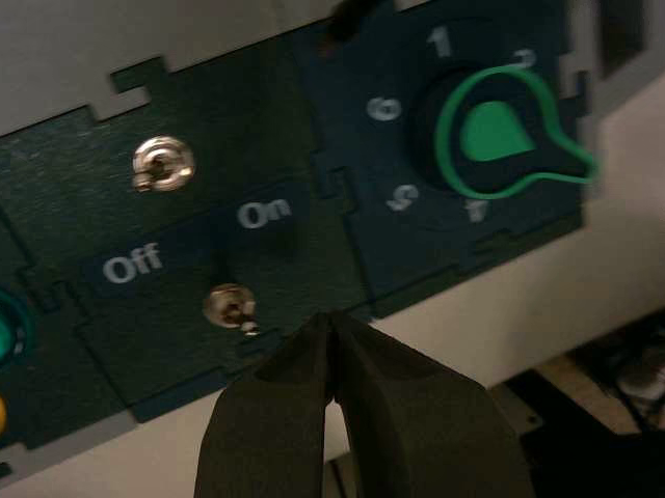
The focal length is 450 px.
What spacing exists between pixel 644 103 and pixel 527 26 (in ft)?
0.606

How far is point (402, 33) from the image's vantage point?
148 mm

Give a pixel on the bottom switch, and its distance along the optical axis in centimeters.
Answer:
[229,306], 15.7 centimeters

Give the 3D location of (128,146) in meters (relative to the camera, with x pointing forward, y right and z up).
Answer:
(0.132, -0.062, 0.031)

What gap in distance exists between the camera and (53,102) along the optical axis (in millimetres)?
122

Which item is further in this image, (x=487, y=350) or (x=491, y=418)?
(x=487, y=350)

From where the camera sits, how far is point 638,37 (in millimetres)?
176

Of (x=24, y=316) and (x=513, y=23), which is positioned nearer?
(x=24, y=316)

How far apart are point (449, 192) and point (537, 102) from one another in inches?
1.62

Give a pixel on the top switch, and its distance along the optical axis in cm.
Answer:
(163, 164), 13.7 cm

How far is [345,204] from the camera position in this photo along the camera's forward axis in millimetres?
161

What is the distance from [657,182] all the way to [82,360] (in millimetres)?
360

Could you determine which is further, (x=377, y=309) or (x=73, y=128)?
(x=377, y=309)

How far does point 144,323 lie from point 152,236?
0.032 m

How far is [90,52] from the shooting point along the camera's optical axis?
12.2 centimetres

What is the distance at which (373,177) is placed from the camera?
0.161 meters

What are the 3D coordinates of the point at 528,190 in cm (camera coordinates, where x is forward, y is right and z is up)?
(18.2, 7.6, 2.3)

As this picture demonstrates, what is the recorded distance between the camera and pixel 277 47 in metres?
0.137

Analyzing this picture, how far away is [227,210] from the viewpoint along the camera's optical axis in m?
0.148
